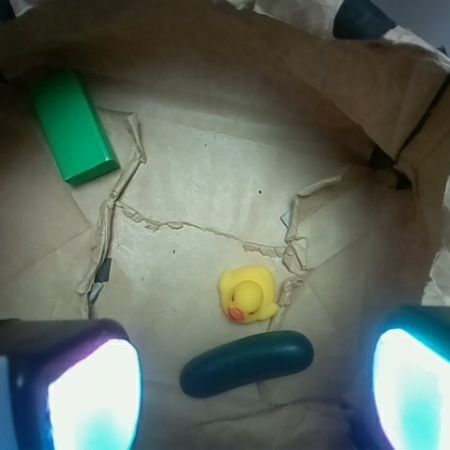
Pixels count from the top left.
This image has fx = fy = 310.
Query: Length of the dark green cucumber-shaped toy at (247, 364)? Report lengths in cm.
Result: 7.2 cm.
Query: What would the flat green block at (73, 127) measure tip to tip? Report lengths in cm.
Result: 6.6 cm.
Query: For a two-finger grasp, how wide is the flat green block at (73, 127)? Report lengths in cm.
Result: 3.1 cm.
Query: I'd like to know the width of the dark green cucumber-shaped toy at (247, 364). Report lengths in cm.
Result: 2.3 cm.
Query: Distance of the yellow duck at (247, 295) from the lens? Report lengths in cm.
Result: 16.1 cm.
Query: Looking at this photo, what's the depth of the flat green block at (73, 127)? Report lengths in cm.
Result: 17.0 cm.
